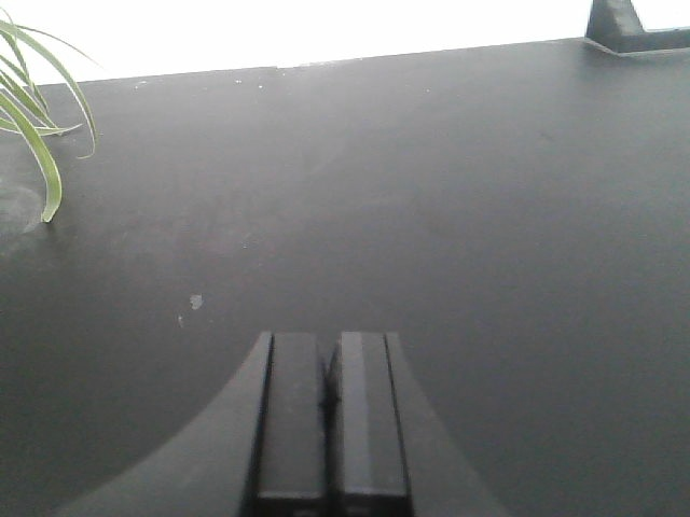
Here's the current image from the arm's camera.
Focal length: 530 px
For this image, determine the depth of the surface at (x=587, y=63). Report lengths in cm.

That's 68.5cm.

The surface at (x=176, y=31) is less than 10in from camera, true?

no

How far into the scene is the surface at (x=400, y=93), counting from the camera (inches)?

It's 25.4in away.

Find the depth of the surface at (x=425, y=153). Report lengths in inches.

Approximately 19.7in.

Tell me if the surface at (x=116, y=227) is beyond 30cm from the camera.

yes

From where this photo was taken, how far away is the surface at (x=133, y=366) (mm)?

That's 301mm.

